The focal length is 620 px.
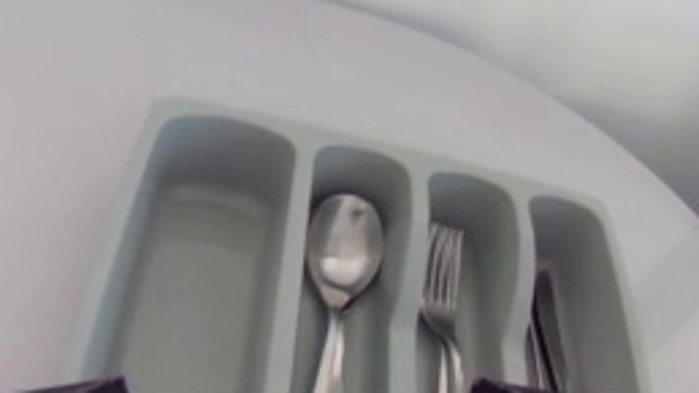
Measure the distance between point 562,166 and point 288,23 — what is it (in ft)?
0.869

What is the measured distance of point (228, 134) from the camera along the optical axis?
0.337m

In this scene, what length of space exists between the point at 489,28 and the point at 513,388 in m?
0.577

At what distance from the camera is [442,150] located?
0.462m

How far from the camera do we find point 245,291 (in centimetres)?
32.5

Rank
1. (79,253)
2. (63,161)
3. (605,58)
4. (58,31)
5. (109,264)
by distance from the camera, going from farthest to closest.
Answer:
1. (605,58)
2. (58,31)
3. (63,161)
4. (79,253)
5. (109,264)

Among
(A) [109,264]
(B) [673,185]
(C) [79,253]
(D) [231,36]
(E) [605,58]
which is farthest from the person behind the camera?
(B) [673,185]

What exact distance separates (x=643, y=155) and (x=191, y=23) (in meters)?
0.597

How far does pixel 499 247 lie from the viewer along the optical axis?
350mm

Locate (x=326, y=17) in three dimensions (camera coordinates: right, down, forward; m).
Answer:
(-0.020, -0.165, 0.553)

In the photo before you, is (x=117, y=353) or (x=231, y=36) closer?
(x=117, y=353)

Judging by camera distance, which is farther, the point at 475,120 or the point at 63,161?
the point at 475,120

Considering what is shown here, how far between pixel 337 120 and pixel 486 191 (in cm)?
13.8

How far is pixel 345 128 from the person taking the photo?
0.447m

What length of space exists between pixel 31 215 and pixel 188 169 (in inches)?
3.80

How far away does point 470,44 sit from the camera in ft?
2.091

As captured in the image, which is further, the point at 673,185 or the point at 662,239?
the point at 673,185

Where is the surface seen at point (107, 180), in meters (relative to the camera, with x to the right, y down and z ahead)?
(-0.147, -0.011, 0.354)

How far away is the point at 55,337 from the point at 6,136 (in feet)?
0.507

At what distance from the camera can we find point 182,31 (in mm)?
480

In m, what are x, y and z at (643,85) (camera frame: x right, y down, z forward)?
(0.356, -0.137, 0.679)

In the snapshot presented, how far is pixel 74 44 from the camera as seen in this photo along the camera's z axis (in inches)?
17.11

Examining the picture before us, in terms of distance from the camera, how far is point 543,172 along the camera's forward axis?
0.483m
